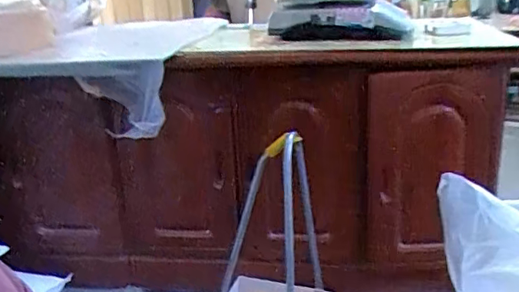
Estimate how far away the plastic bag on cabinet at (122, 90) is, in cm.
114.3
